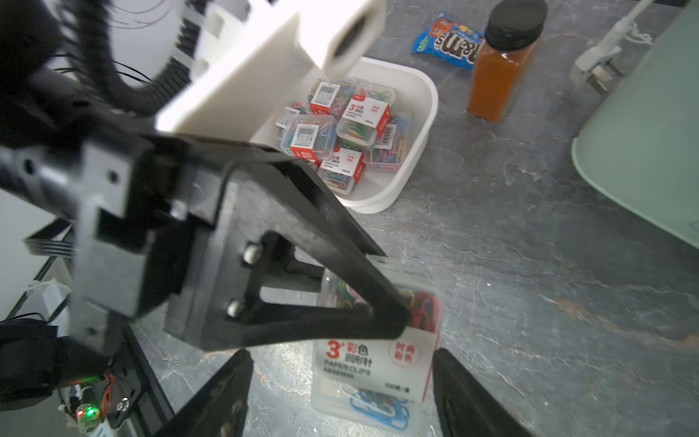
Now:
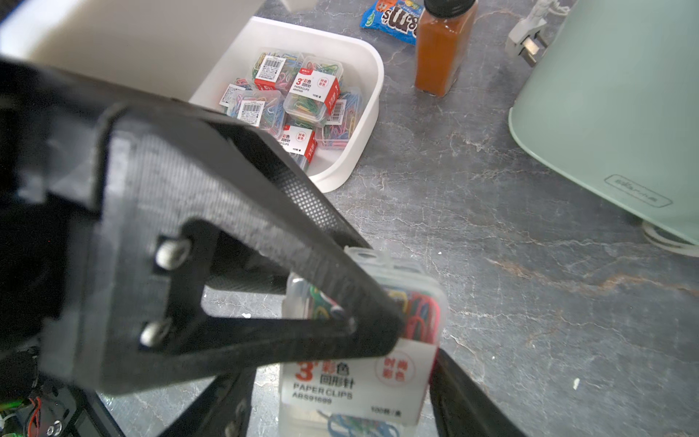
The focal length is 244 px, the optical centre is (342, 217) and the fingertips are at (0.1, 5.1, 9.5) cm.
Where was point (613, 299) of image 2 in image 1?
[695, 358]
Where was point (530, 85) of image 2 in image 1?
[598, 115]
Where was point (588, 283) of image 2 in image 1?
[666, 336]
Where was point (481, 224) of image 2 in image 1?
[536, 258]
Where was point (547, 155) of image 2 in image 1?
[616, 190]
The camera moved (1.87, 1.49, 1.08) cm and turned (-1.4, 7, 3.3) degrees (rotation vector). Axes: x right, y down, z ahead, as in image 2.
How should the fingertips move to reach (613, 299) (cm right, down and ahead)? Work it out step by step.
Same point in image 1: (695, 358)
Lens distortion: small, but non-square pixels can throw off triangulation
Estimated depth ≈ 21.2 cm
Right of the camera ≈ 23.7 cm
Down from the camera ≈ 6.6 cm
Offset = (right, down, depth) - fingertips = (23.7, 6.6, 21.2) - (0.1, 5.1, 9.5) = (23.6, 1.5, 11.7) cm
Between the fingers? no
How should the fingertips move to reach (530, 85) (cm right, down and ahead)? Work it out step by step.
Same point in image 1: (598, 115)
Lens distortion: small, but non-square pixels can throw off triangulation
Estimated depth ≈ 22.0 cm
Right of the camera ≈ 17.0 cm
Down from the camera ≈ -11.2 cm
Offset = (right, down, depth) - fingertips = (17.0, -11.2, 22.0) - (0.1, 5.1, 9.5) = (16.9, -16.3, 12.5) cm
Between the fingers? no
